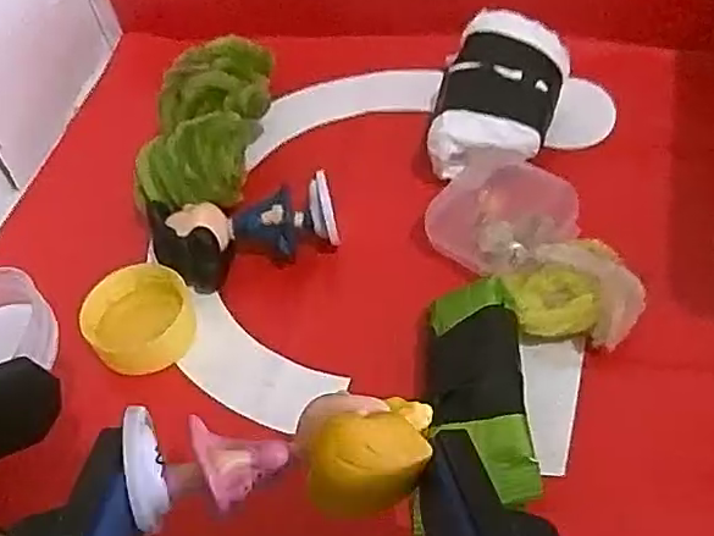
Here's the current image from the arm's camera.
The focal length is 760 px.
To fit around the yellow-haired figurine @ (361, 451), the fingers should spread 2.0 cm.
Seen from the camera, the small figurine @ (267, 220) lies at a depth of 19.9 cm.
The estimated depth of the yellow-haired figurine @ (361, 451) from the camera is 10.6 cm.
